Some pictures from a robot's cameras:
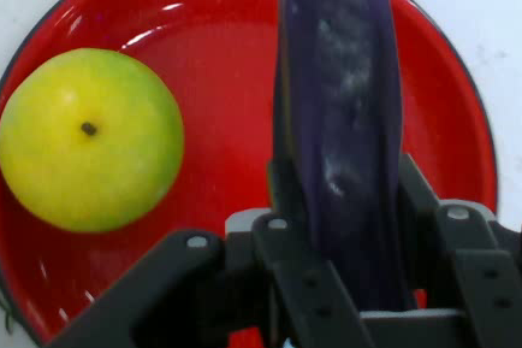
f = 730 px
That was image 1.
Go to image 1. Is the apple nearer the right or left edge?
Left.
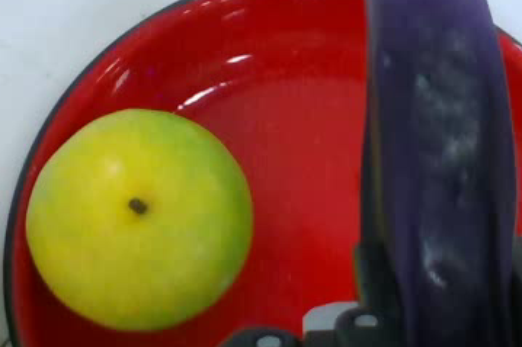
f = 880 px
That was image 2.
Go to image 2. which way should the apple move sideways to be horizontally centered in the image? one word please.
Right.
